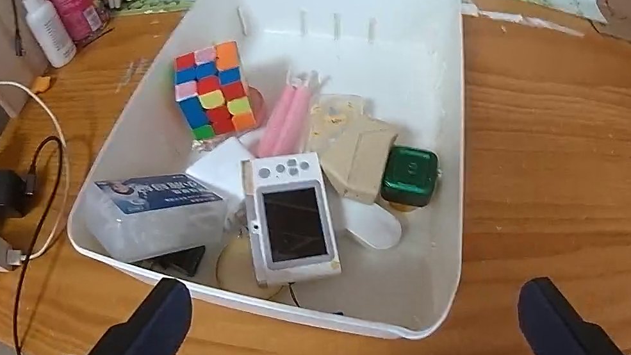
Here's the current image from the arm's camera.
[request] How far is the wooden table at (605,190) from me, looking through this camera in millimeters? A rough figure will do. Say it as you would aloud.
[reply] Three hundred twenty-five millimetres.
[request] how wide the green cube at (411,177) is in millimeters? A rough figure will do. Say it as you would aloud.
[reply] Thirty-nine millimetres.
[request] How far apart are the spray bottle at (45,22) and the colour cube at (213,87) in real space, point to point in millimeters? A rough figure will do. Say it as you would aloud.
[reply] Three hundred fifteen millimetres.
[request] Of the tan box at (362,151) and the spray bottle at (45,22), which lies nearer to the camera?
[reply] The tan box.
